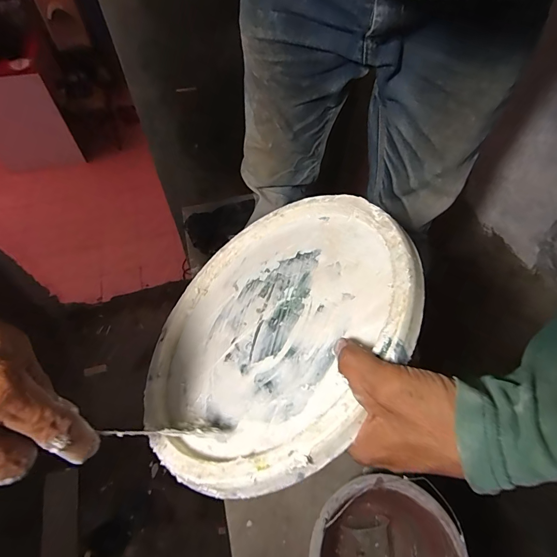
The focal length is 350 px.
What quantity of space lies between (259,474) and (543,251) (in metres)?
0.84

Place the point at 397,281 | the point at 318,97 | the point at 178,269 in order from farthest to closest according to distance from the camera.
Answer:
the point at 178,269, the point at 318,97, the point at 397,281

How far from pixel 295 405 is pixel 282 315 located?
3.63 inches

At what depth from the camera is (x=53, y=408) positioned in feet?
0.68

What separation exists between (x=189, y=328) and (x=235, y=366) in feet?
0.38

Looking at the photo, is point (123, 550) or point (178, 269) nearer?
point (123, 550)

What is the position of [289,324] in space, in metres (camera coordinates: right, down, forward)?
(0.010, 0.042, 0.327)

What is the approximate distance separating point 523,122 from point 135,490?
2.36 metres

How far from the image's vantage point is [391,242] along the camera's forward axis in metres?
0.29

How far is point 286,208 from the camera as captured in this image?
424 millimetres

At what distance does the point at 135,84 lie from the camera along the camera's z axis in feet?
3.77

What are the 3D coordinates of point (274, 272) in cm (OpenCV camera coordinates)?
(-0.5, -0.7, 39.1)

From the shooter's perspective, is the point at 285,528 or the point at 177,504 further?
the point at 177,504

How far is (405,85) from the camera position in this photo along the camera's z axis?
0.47 meters

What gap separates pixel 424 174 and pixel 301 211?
0.756 feet

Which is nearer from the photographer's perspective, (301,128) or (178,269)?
(301,128)

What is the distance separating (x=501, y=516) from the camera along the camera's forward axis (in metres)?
1.16

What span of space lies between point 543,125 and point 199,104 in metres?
1.19

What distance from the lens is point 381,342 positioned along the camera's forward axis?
239 millimetres

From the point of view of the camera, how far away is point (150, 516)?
1898mm

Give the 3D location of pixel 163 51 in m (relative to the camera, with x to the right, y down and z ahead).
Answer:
(-0.380, -0.751, 1.127)

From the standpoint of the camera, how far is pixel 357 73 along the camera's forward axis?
1.588 ft

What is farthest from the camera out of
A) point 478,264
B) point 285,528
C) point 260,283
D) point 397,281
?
point 478,264
